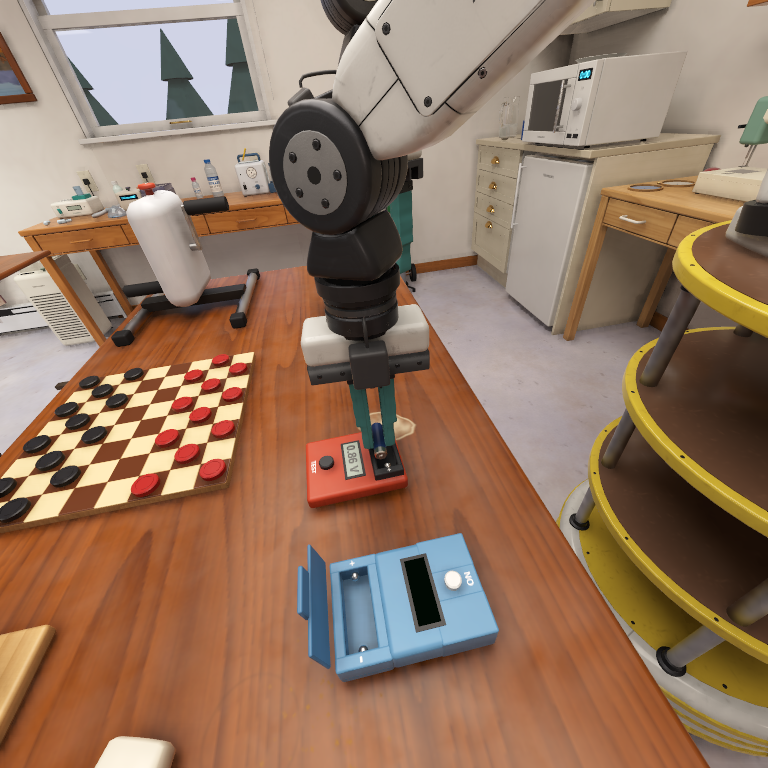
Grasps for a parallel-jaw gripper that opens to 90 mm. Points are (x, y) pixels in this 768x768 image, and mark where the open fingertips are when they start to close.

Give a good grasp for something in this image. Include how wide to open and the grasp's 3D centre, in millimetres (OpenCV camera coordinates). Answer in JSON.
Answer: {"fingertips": [[291, 610], [335, 599]], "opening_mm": 33, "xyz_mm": [-53, 168, 262]}

